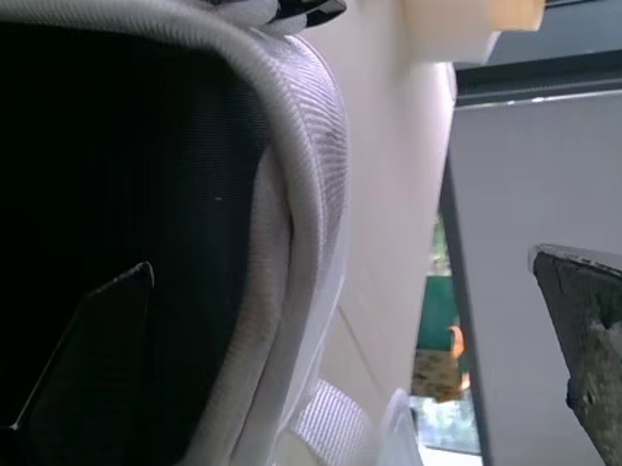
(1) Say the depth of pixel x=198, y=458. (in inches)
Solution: around 3.8 inches
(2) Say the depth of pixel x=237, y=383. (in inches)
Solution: around 3.5 inches
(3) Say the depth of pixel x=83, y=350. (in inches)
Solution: around 2.8 inches
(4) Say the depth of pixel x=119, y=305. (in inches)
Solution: around 3.3 inches
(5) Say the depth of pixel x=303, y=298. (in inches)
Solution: around 3.4 inches
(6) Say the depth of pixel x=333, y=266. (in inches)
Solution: around 3.6 inches
